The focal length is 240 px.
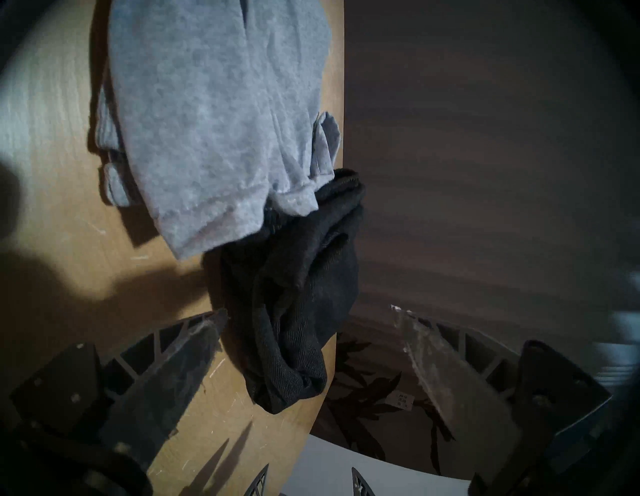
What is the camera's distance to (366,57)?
2.320ft

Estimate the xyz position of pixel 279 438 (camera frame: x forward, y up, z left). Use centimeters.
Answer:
(37.3, -32.4, 6.1)

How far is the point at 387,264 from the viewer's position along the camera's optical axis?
40.99 inches

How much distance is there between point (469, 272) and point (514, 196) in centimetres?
33.3

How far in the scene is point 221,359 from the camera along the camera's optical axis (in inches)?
7.82

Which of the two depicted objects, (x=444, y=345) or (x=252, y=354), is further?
(x=252, y=354)

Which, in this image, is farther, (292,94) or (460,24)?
(460,24)

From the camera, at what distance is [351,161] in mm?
894

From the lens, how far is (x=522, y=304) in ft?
2.881

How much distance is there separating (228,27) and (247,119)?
3.7 cm

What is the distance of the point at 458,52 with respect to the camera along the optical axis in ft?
1.970

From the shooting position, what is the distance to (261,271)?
14.9 centimetres

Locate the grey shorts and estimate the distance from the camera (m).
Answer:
(215,121), 0.092 m

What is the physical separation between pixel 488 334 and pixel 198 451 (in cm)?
123.9

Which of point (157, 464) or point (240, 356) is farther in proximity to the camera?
point (240, 356)

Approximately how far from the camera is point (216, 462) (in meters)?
0.212

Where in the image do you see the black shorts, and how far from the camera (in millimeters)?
[298,305], 165 millimeters

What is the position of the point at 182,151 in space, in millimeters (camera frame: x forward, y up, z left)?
(90, 37, 52)

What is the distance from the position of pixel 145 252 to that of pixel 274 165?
8.3cm
